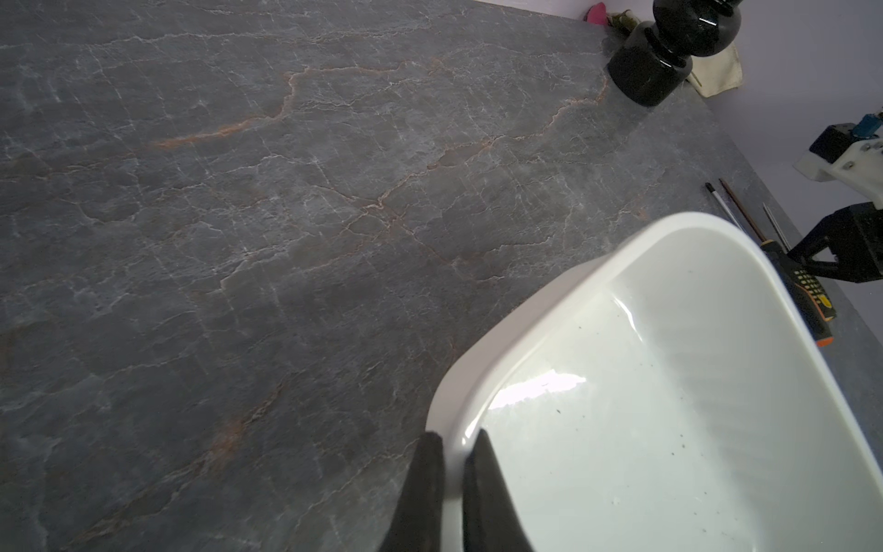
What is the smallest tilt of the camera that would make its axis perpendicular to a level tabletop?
30 degrees
